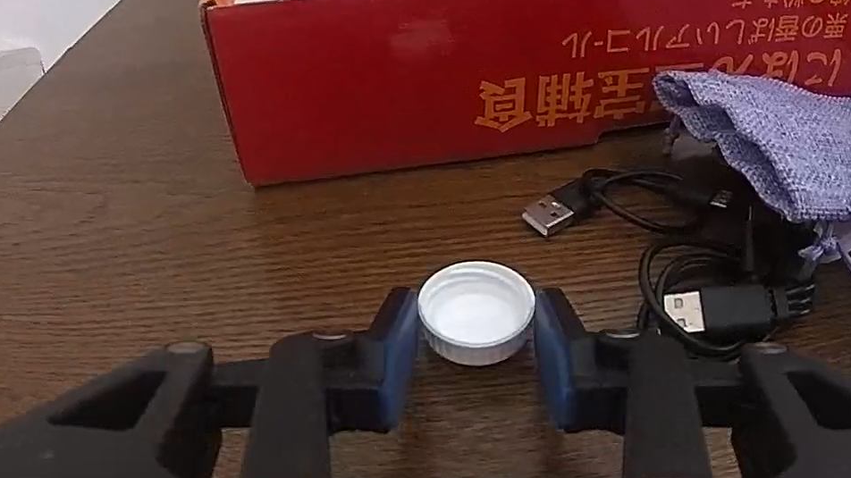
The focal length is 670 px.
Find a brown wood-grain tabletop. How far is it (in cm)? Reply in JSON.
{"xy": [125, 221], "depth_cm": 22.7}
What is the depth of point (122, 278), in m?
0.201
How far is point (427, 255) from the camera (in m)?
0.209
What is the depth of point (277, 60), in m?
0.210
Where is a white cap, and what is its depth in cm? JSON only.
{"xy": [476, 322], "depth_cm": 15.4}
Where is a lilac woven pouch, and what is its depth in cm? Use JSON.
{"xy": [831, 151], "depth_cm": 18.2}
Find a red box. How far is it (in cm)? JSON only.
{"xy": [573, 71], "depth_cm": 23.2}
